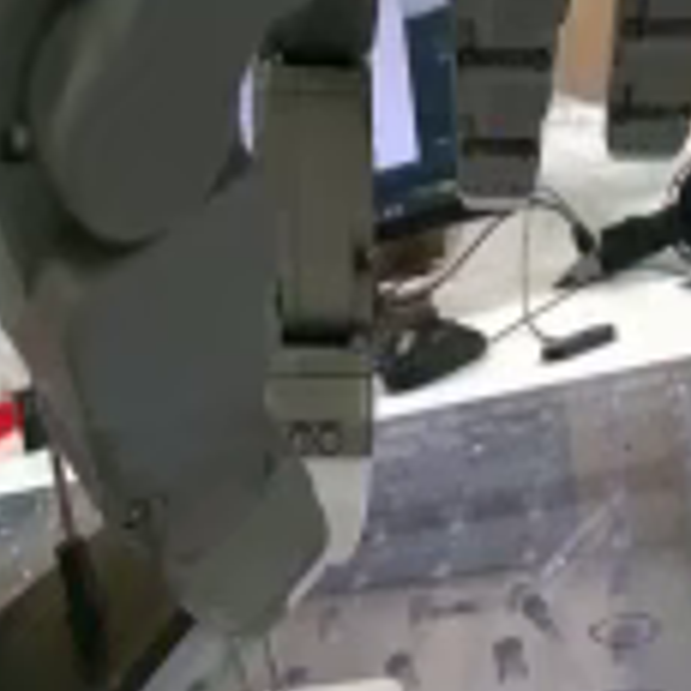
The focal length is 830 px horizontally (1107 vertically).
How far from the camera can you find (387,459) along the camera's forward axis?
32.3cm

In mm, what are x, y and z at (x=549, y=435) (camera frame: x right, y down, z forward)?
(75, 25, 297)

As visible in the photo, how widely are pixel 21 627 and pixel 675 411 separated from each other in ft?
0.72

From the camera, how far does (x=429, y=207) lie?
0.99 m

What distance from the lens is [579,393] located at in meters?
0.33

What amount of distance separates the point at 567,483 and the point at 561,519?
0.03 metres

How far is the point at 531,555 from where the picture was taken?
0.706 feet

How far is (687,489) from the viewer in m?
0.22

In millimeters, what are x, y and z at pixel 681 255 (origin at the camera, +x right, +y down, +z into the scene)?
(393, -81, 930)

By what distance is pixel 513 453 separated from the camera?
293 millimetres

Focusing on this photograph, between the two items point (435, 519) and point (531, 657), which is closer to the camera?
point (531, 657)

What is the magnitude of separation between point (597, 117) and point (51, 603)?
0.87 m

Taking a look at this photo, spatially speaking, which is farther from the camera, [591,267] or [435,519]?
[591,267]

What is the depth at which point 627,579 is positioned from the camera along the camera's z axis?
0.19 metres

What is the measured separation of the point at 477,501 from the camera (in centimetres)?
26.1

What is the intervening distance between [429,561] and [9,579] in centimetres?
18.4

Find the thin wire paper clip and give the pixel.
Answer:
(267,663)

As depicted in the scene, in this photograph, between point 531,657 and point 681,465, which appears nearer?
point 531,657
